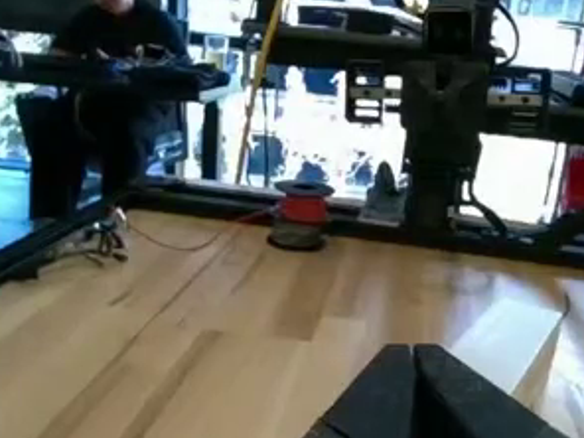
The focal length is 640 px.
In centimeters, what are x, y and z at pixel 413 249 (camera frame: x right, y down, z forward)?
(14.8, 3.8, 76.3)

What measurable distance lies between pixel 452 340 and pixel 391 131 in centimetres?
21.9

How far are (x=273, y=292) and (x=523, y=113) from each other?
0.925 ft

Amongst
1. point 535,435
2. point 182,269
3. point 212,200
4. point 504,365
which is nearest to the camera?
point 535,435

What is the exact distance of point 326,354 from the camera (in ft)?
1.640

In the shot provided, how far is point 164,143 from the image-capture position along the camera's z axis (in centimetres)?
280.6

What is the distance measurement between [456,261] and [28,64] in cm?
209.2

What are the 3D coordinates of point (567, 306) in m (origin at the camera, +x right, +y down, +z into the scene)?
(0.282, 0.089, 0.623)

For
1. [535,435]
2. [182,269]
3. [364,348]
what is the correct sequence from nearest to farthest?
[535,435] < [364,348] < [182,269]

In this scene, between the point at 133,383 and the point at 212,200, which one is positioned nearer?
the point at 133,383

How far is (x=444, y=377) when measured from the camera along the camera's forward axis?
0.282ft

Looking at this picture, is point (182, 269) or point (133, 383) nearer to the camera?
point (133, 383)

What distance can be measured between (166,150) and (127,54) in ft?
1.388

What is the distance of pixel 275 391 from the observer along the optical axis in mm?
443

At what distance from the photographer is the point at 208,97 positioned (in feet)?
7.838

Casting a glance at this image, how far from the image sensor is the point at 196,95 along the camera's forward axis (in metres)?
2.331

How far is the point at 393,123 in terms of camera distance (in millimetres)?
611

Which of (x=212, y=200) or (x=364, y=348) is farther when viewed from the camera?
(x=212, y=200)

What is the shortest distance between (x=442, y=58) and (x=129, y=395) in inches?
15.33

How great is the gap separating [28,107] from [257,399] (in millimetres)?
2778

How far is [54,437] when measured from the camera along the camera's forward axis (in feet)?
1.263

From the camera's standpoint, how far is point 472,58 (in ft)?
1.895

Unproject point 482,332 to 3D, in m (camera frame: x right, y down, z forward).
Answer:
(0.134, 0.080, 0.433)
